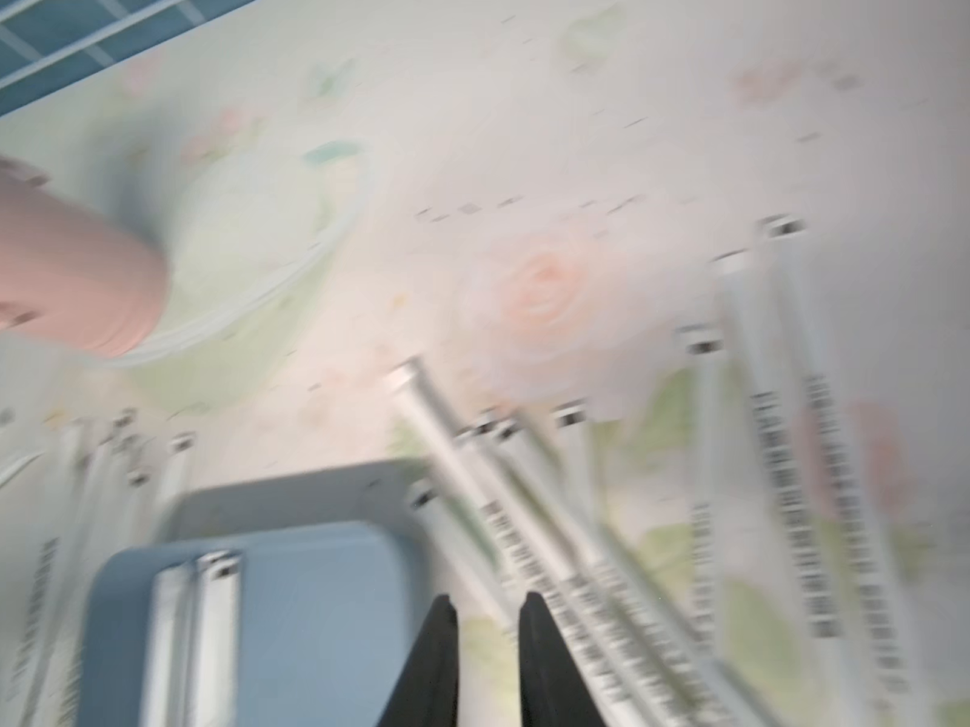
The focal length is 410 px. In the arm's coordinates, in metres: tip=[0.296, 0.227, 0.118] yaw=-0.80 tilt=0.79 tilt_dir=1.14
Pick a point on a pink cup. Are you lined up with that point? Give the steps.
Pink cup: at (8, 258)
Spot straight below the gripper: (557, 552)
Gap right in the picture ≈ -0.293 m
Gap up in the picture ≈ 0.145 m
Picture right, in the arm's axes = (cos(yaw), sin(yaw)) = (cos(-0.80), sin(-0.80)) = (0.697, -0.717)
Picture up, in the arm's axes = (-sin(yaw), cos(yaw)) = (0.717, 0.697)
Move = gap right · picture right + gap up · picture up = -0.293 · (0.697, -0.717) + 0.145 · (0.717, 0.697) = (-0.100, 0.311) m
Goal = tip + move = (0.296, 0.227) + (-0.100, 0.311) = (0.196, 0.538) m
Length of the move = √((-0.100)² + 0.311²) = 0.327 m
Lined up (within 0.02 m)? 0.327 ≥ 0.02, so no
